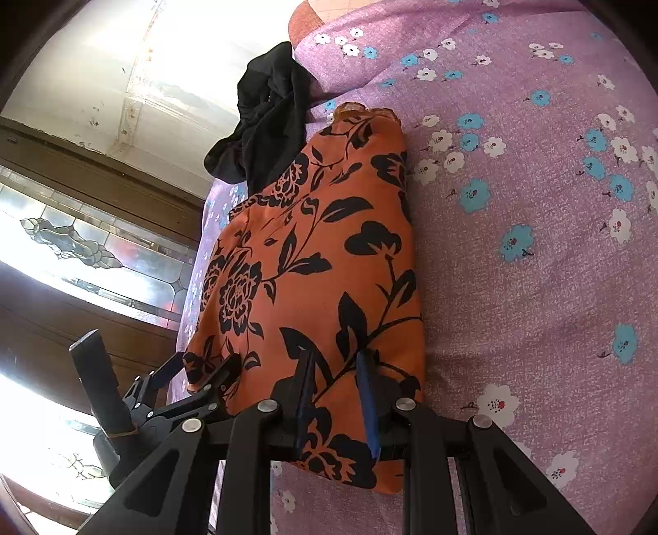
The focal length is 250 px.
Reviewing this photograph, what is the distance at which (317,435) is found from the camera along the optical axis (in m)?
0.116

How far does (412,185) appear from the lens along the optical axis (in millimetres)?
179

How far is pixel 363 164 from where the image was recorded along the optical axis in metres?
0.158

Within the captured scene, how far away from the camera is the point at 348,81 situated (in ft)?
1.003

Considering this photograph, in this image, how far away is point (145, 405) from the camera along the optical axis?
0.536 ft

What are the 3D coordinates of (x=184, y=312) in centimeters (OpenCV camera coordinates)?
(-38.2, 6.1, 56.8)

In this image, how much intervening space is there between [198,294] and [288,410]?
20.32 inches

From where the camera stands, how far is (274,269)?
7.22 inches

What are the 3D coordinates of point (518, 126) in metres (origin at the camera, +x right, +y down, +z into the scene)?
(0.137, -0.121, 0.119)

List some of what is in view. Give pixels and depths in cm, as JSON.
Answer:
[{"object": "orange cloth", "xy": [329, 256], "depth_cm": 14.2}]

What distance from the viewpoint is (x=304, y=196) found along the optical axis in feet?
0.703

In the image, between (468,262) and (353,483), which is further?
(468,262)

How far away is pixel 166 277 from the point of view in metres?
0.868

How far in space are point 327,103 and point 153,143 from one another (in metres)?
0.945

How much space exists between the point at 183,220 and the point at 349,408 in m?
1.117

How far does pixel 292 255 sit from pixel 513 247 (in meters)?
0.141

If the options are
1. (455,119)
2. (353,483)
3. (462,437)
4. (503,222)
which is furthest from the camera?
(455,119)

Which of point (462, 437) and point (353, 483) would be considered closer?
point (462, 437)
